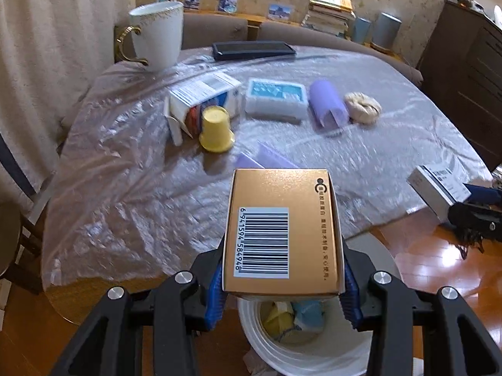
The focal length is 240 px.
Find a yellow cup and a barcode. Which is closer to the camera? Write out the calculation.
Yellow cup: pixel (216, 129), depth ~ 21.7 cm
Barcode: pixel (282, 230), depth ~ 8.2 cm
Compare the depths: 8.2 < 21.7
Answer: barcode
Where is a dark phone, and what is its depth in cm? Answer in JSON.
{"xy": [253, 49], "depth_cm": 38.6}
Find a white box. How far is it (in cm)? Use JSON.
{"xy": [439, 188], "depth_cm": 15.4}
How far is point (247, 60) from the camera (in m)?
0.377
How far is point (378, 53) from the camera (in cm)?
104.9
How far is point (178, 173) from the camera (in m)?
0.217
